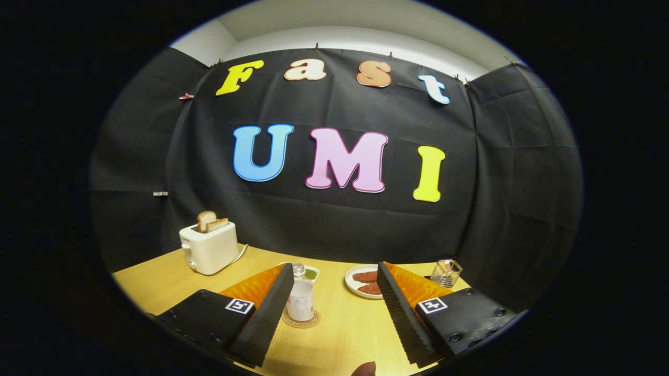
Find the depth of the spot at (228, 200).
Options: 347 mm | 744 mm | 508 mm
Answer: 744 mm
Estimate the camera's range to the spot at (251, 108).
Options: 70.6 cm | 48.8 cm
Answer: 70.6 cm
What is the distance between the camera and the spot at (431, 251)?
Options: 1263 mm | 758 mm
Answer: 758 mm
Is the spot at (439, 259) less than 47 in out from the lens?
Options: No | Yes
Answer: Yes
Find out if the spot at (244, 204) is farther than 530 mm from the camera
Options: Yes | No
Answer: Yes
